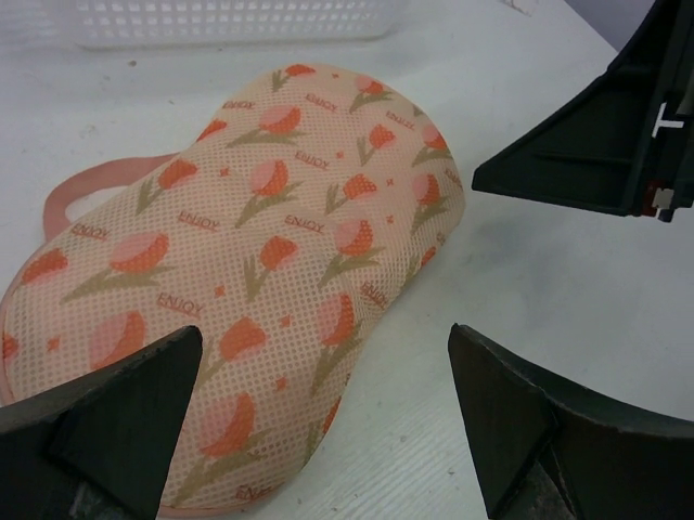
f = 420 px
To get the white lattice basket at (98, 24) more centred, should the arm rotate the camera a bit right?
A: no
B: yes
A: no
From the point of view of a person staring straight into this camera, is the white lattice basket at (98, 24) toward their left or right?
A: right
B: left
A: right
